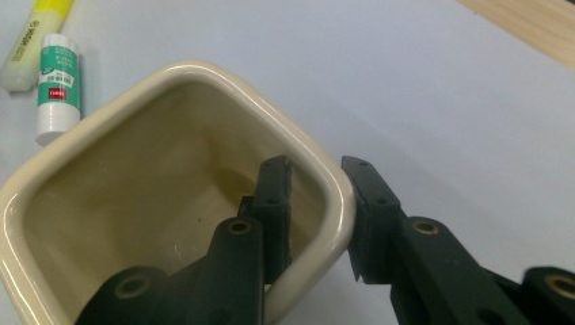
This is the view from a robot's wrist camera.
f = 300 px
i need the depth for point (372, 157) 8.0 inches
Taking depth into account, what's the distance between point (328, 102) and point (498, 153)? 4.8 inches
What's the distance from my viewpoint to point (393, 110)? 8.6 inches
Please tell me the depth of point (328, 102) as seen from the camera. 8.8 inches
